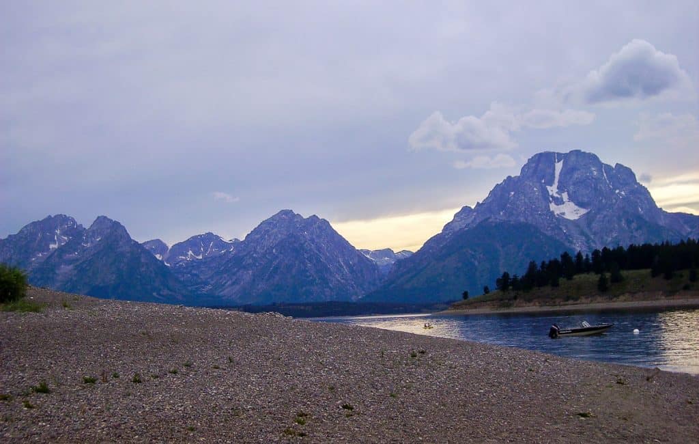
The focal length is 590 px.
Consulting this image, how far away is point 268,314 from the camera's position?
53156 millimetres

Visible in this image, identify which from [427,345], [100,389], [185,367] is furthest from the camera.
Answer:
[427,345]

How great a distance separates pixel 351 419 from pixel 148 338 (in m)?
14.5

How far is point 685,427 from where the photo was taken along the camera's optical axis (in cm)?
2578

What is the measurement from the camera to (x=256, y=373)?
91.9ft

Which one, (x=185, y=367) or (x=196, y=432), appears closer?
(x=196, y=432)

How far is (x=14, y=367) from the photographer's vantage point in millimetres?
24391

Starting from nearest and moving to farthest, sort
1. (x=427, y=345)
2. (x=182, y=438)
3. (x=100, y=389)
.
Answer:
(x=182, y=438), (x=100, y=389), (x=427, y=345)

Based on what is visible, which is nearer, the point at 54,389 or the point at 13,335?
the point at 54,389

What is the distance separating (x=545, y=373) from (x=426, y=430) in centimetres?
1529

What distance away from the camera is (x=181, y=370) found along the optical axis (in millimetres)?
26984

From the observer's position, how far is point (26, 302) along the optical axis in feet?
134

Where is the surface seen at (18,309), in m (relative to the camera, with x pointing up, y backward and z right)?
(-5.61, -37.69, -21.16)

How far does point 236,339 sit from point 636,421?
2166cm

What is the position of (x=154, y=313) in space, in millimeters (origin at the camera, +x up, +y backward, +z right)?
(-6255, -40438, -13377)

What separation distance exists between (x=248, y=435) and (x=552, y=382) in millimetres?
19633

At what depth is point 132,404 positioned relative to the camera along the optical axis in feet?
70.1

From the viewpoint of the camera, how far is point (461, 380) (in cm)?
3083

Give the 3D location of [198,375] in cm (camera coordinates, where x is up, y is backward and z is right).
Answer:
(-694, -2667, -681)

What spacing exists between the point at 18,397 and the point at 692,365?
48.5 meters

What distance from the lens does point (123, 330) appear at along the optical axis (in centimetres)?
3306

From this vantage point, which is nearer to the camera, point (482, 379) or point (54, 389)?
point (54, 389)

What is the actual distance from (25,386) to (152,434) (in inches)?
265
